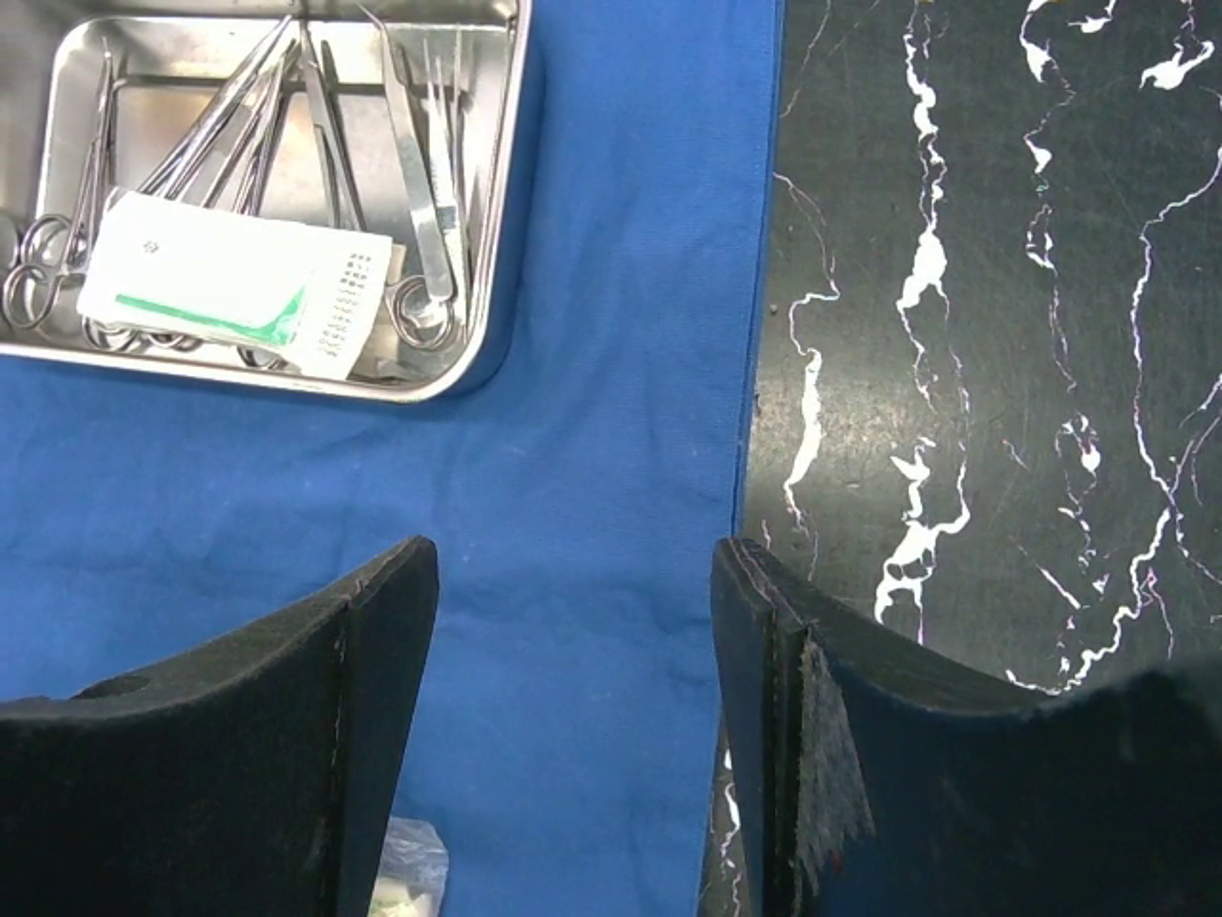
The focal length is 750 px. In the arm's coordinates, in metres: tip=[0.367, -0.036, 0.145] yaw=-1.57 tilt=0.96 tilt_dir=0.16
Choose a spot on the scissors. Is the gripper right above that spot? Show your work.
Scissors: at (58, 243)
Spot straight below the gripper: (653, 534)
Gap right in the picture ≈ -0.256 m
Gap up in the picture ≈ 0.122 m
Picture right, in the arm's axes = (cos(yaw), sin(yaw)) = (cos(-1.57), sin(-1.57)) = (0.001, -1.000)
Picture up, in the arm's axes = (-sin(yaw), cos(yaw)) = (1.000, 0.001)
Move = gap right · picture right + gap up · picture up = -0.256 · (0.001, -1.000) + 0.122 · (1.000, 0.001) = (0.122, 0.256) m
New position = tip + move = (0.367, -0.036) + (0.122, 0.256) = (0.489, 0.220) m
Length of the move = √(0.122² + 0.256²) = 0.284 m
Lined up (within 0.02 m)? 0.284 ≥ 0.02, so no
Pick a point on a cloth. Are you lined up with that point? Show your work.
Cloth: at (172, 511)
Spot straight below the gripper: (653, 534)
Gap right in the picture ≈ -0.198 m
Gap up in the picture ≈ 0.008 m
Picture right, in the arm's axes = (cos(yaw), sin(yaw)) = (cos(-1.57), sin(-1.57)) = (0.001, -1.000)
Picture up, in the arm's axes = (-sin(yaw), cos(yaw)) = (1.000, 0.001)
Move = gap right · picture right + gap up · picture up = -0.198 · (0.001, -1.000) + 0.008 · (1.000, 0.001) = (0.008, 0.198) m
New position = tip + move = (0.367, -0.036) + (0.008, 0.198) = (0.375, 0.162) m
Length of the move = √(0.008² + 0.198²) = 0.198 m
Lined up (within 0.02 m)? 0.198 ≥ 0.02, so no
